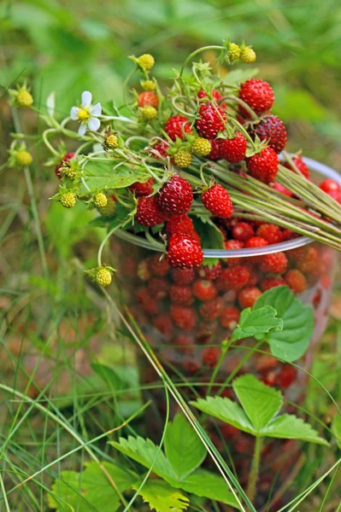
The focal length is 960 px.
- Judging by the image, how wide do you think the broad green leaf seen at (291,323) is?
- I'd say 1.9 centimetres.
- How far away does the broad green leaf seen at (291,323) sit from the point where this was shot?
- It's 36.1 centimetres away.
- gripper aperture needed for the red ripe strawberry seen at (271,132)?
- Around 1.2 centimetres across.
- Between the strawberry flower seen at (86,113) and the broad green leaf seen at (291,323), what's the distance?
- roughly 11.0 centimetres
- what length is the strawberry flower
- Roughly 1.5 centimetres.
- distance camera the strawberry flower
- Roughly 33.5 centimetres.
